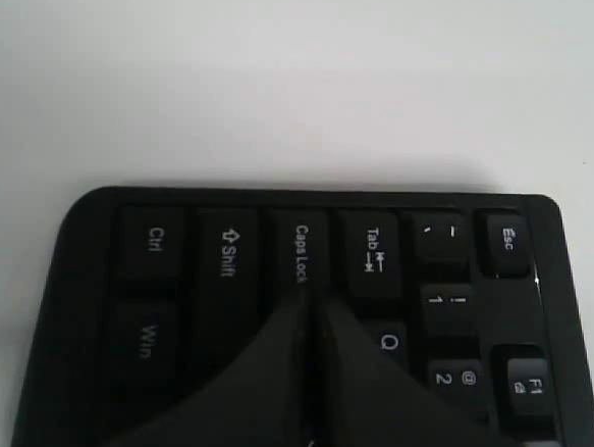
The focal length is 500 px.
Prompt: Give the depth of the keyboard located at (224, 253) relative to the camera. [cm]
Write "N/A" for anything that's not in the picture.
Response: About 12.9 centimetres.

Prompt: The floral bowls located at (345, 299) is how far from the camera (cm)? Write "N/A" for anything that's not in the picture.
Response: N/A

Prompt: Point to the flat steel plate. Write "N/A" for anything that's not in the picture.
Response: N/A

